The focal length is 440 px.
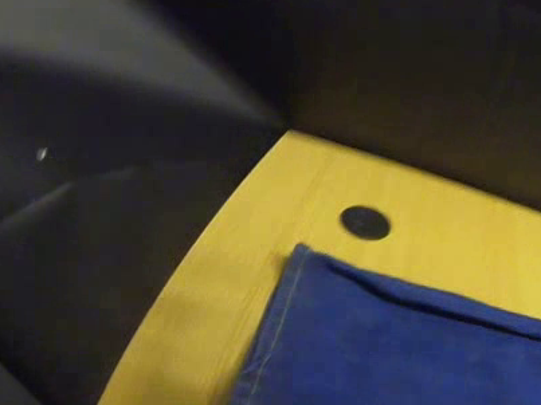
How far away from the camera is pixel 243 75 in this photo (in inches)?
18.17

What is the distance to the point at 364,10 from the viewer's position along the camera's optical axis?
13.51 inches

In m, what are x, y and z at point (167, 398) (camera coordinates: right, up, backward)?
(-0.082, -0.138, -0.255)

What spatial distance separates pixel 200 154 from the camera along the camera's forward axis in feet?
1.807

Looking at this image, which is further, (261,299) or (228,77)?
(228,77)

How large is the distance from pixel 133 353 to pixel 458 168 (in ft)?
1.299

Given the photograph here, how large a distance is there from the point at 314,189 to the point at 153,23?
29.1cm

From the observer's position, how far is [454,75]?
1.172 ft

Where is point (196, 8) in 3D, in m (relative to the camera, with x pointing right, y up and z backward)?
(-0.102, 0.227, -0.409)

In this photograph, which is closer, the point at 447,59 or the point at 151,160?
the point at 447,59

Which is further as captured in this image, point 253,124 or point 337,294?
point 253,124

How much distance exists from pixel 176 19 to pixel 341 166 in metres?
0.280

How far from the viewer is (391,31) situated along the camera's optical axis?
0.350m

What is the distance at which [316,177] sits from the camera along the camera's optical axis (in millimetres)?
473

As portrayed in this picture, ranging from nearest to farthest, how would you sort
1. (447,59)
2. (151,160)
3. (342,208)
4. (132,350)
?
(132,350)
(447,59)
(342,208)
(151,160)

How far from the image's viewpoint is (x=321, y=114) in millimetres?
471

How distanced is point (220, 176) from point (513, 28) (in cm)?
39.1

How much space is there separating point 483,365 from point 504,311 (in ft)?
0.221

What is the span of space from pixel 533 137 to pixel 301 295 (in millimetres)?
291

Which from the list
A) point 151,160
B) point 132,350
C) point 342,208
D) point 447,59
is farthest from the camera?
point 151,160

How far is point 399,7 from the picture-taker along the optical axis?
327 millimetres

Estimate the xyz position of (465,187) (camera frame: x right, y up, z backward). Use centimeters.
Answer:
(23.2, 2.5, -47.5)

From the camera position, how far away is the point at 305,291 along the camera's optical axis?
0.333 meters
